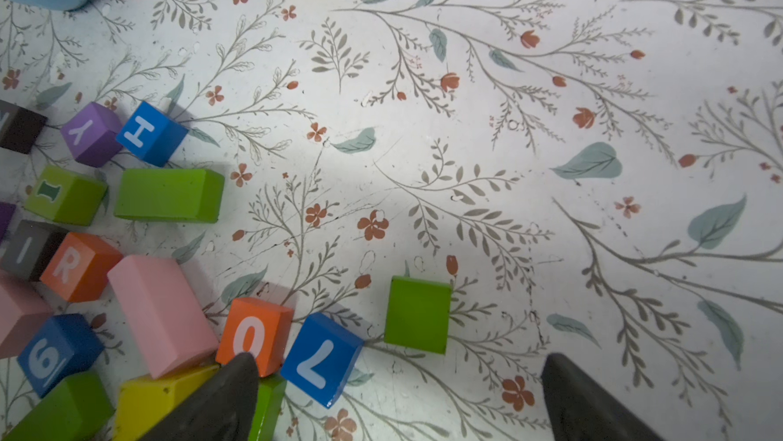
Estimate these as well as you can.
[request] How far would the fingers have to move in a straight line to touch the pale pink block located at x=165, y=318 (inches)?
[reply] 5.2 inches
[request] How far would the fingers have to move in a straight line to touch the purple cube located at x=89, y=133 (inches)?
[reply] 10.0 inches
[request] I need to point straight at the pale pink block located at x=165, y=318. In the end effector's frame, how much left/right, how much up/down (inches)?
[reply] left: 4.7 inches / down: 1.1 inches
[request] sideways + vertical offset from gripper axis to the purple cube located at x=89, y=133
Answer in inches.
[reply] left: 8.3 inches / up: 1.6 inches
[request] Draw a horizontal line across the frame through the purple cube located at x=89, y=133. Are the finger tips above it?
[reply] no
